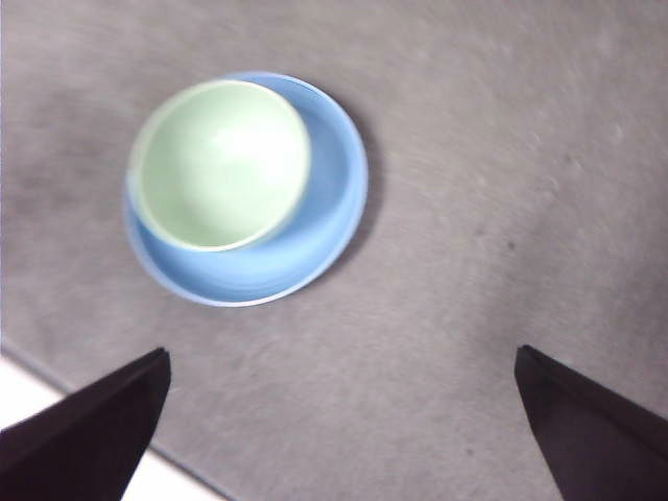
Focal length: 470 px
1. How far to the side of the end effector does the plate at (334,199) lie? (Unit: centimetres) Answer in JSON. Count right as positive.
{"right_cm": -0.7}
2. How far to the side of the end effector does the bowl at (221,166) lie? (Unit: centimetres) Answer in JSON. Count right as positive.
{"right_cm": -10.1}
